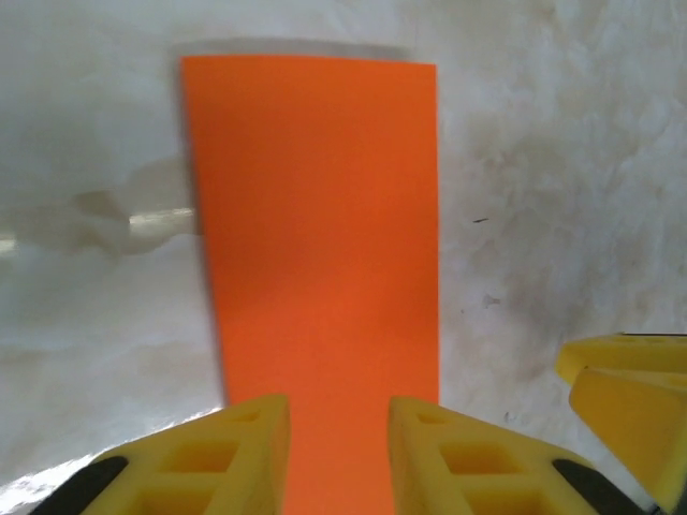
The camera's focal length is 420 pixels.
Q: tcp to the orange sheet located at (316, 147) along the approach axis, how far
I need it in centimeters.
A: About 7.8 centimeters
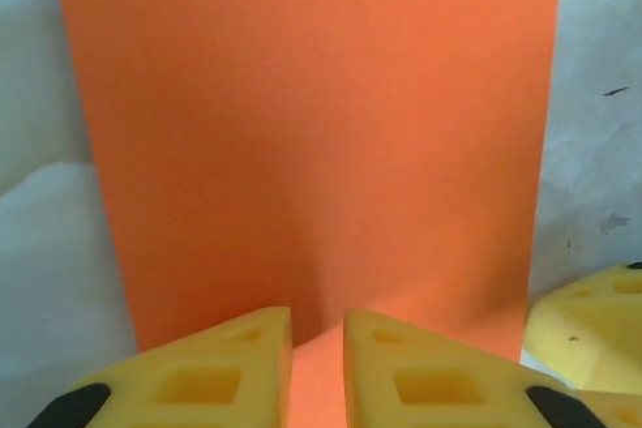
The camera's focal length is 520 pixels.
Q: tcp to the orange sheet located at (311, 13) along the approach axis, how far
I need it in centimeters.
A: About 2.1 centimeters
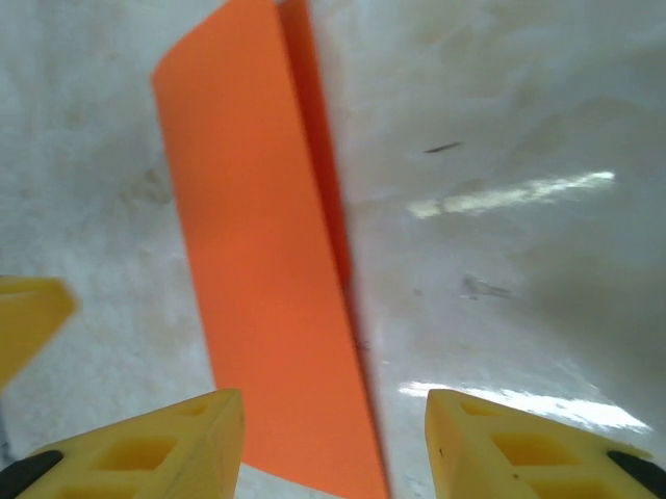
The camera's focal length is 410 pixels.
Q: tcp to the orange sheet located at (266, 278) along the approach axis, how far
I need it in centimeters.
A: About 8.3 centimeters
